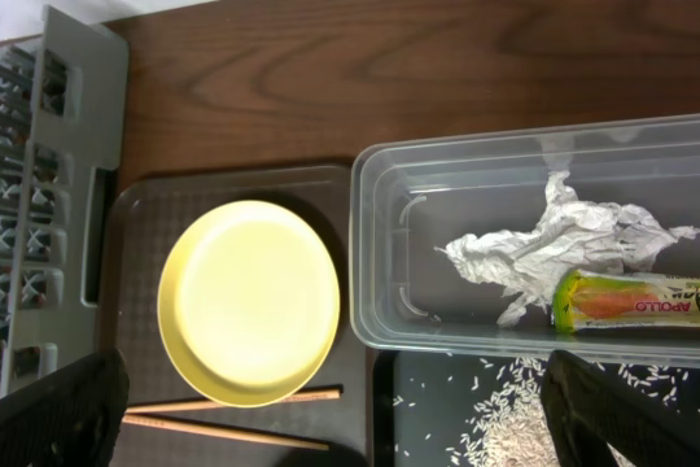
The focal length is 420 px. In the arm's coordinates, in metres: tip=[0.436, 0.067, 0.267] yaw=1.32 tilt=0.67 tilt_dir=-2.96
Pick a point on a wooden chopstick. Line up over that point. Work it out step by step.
Wooden chopstick: pixel (231, 433)
Spot straight below the gripper: (420, 334)
Gap right in the image: about -0.185 m
Gap up in the image: about -0.102 m
Image right, in the arm's axes = (cos(yaw), sin(yaw)) = (cos(1.32), sin(1.32)) = (0.248, 0.969)
Image up, in the arm's axes = (-sin(yaw), cos(yaw)) = (-0.969, 0.248)
Move = gap right * image right + gap up * image up = -0.185 * (0.248, 0.969) + (-0.102) * (-0.969, 0.248) = (0.053, -0.205) m
Goal = tip + move = (0.436, 0.067) + (0.053, -0.205) = (0.489, -0.138) m
Length of the move = sqrt(0.053^2 + (-0.205)^2) = 0.212 m
Lined up before moving (within 0.02 m)? 0.212 >= 0.02, so no
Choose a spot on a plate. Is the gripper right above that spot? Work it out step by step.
Plate: pixel (248, 293)
Spot straight below the gripper: (420, 334)
Gap right in the image: about -0.172 m
Gap up in the image: about 0.027 m
Image right, in the arm's axes = (cos(yaw), sin(yaw)) = (cos(1.32), sin(1.32)) = (0.248, 0.969)
Image up, in the arm's axes = (-sin(yaw), cos(yaw)) = (-0.969, 0.248)
Move = gap right * image right + gap up * image up = -0.172 * (0.248, 0.969) + 0.027 * (-0.969, 0.248) = (-0.069, -0.160) m
Goal = tip + move = (0.436, 0.067) + (-0.069, -0.160) = (0.367, -0.093) m
Length of the move = sqrt((-0.069)^2 + (-0.160)^2) = 0.174 m
Lined up (within 0.02 m)? 0.174 >= 0.02, so no
